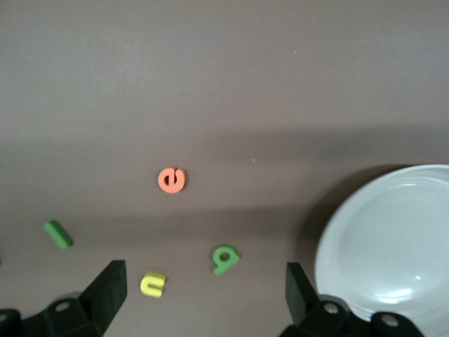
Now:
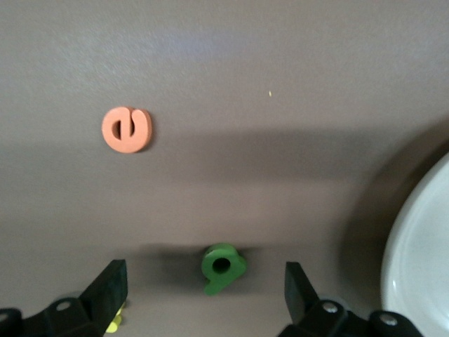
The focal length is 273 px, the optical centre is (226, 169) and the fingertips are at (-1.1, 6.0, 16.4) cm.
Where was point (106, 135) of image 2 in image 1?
[160, 183]
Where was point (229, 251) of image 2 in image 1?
[229, 248]
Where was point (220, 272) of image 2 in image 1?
[224, 260]
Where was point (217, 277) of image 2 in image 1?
[222, 263]
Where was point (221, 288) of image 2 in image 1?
[224, 270]
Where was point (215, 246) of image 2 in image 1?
[221, 244]
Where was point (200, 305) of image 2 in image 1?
[210, 280]
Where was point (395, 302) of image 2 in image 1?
[323, 278]
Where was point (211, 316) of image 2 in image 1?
[217, 287]
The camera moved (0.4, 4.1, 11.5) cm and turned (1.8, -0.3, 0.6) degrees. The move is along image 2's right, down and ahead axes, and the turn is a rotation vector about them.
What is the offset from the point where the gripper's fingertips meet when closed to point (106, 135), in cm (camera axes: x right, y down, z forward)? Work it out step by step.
In image 1: (160, 183)
Lens distortion: small
With the camera's turn undone = (160, 183) rotated by (-1.8, 0.3, -0.6) degrees = (162, 192)
Disparity in y = 192 - 135 = 57 px
Pixels from centre = 192 - 169 = 23 px
Depth = (focal length * move down - pixels from centre * move ahead) / disparity = (273 * 4.1 - 23 * 11.5) / 57 = (1119.3 - 264.5) / 57 = 854.8 / 57 = 15.0 cm
Right of the camera = (x - centre x) * depth / focal length = (106 - 226) * 15.0 / 273 = -6.6 cm
Down from the camera = (y - centre y) * depth / focal length = (135 - 169) * 15.0 / 273 = -1.9 cm
Offset = (right, down, depth) - fingertips = (-6.6, -1.9, 15.0) - (-1.1, 6.0, 16.4) = (-5.5, -7.9, -1.4) cm
Would closing now pinch that exact spot? no
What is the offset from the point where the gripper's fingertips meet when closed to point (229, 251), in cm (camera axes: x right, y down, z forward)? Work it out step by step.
In image 1: (229, 248)
Lens distortion: small
With the camera's turn undone = (229, 248) rotated by (-1.8, 0.3, -0.6) degrees = (231, 257)
Disparity in y = 257 - 251 = 6 px, too small to triangulate
Estimated depth ≈ 16.5 cm
Right of the camera = (x - centre x) * depth / focal length = (229 - 226) * 16.5 / 273 = 0.2 cm
Down from the camera = (y - centre y) * depth / focal length = (251 - 169) * 16.5 / 273 = 5.0 cm
Offset = (right, down, depth) - fingertips = (0.2, 5.0, 16.5) - (-1.1, 6.0, 16.4) = (1.3, -1.0, 0.1) cm
Would closing now pinch that exact spot? yes
